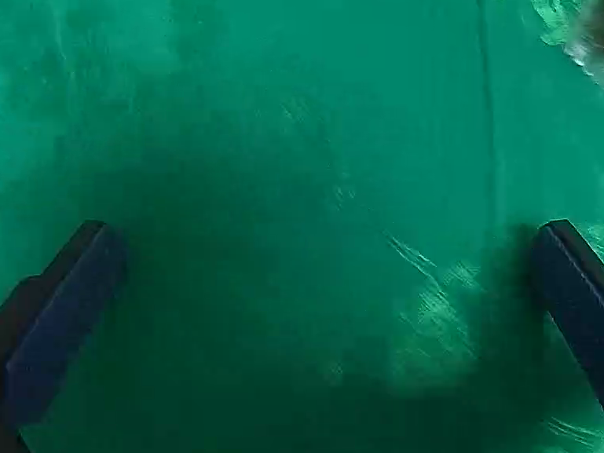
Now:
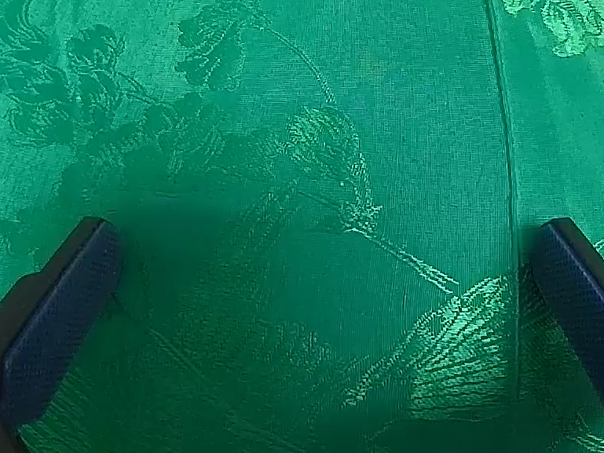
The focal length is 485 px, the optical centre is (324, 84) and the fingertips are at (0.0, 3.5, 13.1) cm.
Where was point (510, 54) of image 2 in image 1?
[498, 40]
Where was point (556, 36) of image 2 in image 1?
[546, 23]
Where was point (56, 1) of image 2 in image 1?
out of view
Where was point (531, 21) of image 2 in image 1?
[521, 7]
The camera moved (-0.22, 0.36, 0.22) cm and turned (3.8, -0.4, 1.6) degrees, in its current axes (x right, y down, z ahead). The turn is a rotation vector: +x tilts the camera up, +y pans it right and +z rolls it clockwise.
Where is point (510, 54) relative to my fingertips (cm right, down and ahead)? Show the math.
In image 1: (498, 40)
Lens distortion: small
With the camera's turn undone = (498, 40) rotated by (-3.8, 0.4, -1.6) degrees = (500, 67)
Shift in y = 67 - 54 = 13 px
Pixels from centre = 67 - 84 = -17 px
Depth = (focal length * move down - pixels from centre * move ahead) / shift = (485 * 0.36 - (-17) * 0.22) / 13 = (174.6 - (-3.74)) / 13 = 178.34 / 13 = 13.7 cm
Right of the camera ≈ 5.6 cm
Down from the camera ≈ -0.9 cm
From the fingertips = (right, down, depth) - fingertips = (5.6, -0.9, 13.7) - (0.0, 3.5, 13.1) = (5.6, -4.4, 0.6) cm
Would closing now pinch that exact spot? no
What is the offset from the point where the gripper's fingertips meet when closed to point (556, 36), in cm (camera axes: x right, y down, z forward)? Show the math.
In image 1: (546, 23)
Lens distortion: too large to triangulate
Depth by eye ≈ 15.0 cm
Right of the camera ≈ 7.9 cm
Down from the camera ≈ -1.6 cm
From the fingertips = (right, down, depth) - fingertips = (7.9, -1.6, 15.0) - (0.0, 3.5, 13.1) = (7.9, -5.1, 1.9) cm
Would closing now pinch that exact spot? no
